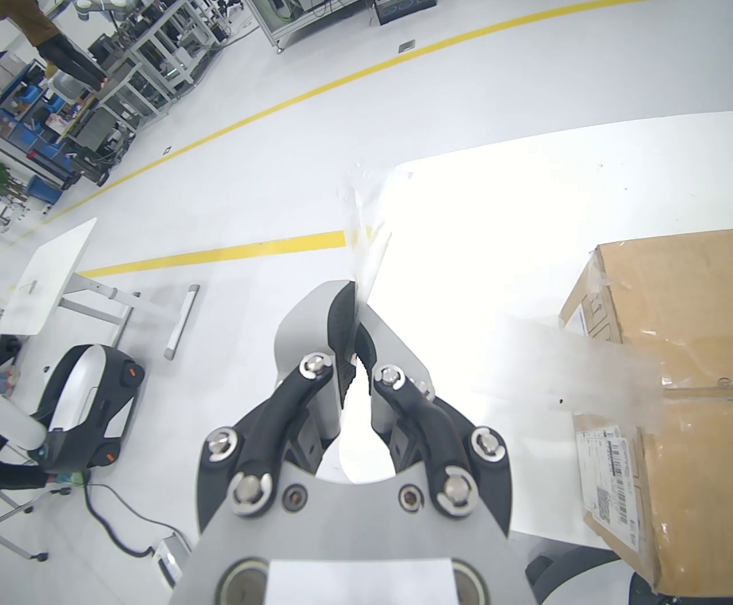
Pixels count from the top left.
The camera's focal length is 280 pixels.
more distant of the surface at column 532, row 574 / the surface at column 473, row 375 ... The surface at column 532, row 574.
depth at the surface at column 401, row 130 ... 147 cm.
the surface at column 198, row 43 z-depth ... 339 cm.
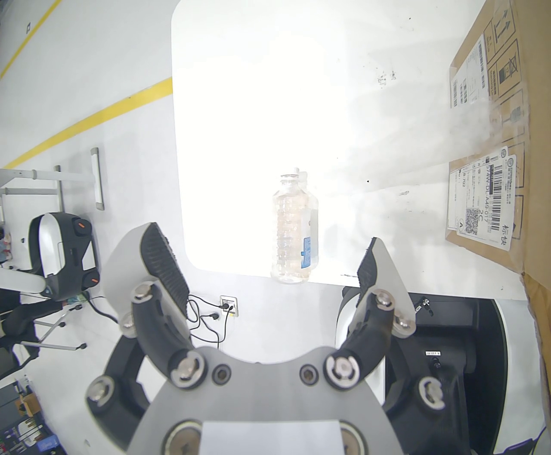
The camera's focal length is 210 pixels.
more distant of the surface at column 350, row 39 / the box at column 486, row 128 ... The surface at column 350, row 39.
depth at the surface at column 400, row 101 ... 28 cm.
the surface at column 193, row 126 z-depth ... 43 cm.
